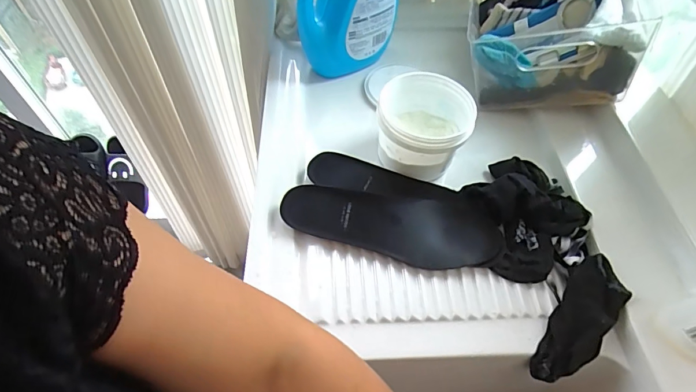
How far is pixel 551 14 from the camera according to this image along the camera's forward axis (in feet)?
2.016

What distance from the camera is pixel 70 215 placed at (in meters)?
0.200

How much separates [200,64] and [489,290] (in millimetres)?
655

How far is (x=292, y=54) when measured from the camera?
800 mm

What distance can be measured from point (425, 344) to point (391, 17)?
1.682ft

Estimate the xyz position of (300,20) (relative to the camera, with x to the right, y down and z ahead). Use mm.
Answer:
(-83, -310, 727)

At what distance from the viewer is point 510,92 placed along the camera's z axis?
643 millimetres

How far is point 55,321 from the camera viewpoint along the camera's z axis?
186mm

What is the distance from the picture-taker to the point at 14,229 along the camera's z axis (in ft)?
0.581

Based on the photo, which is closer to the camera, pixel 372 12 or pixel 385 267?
pixel 385 267

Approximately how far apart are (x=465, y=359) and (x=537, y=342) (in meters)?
0.089

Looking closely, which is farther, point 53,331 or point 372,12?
point 372,12

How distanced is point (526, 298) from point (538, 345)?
0.055 metres

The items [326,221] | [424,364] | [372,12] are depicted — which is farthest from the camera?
[372,12]

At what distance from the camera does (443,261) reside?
1.648 feet

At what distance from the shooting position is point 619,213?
70.3 cm

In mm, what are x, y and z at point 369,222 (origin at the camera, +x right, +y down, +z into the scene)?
(26, 33, 515)

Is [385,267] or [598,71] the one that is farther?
[598,71]

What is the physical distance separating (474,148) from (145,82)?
63.8cm

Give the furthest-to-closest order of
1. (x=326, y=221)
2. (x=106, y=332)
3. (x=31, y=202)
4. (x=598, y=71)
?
(x=598, y=71)
(x=326, y=221)
(x=106, y=332)
(x=31, y=202)

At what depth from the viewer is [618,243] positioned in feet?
2.307

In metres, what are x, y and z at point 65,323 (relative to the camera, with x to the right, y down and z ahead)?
(-0.132, 0.059, 0.192)

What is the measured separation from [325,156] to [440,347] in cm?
29.1
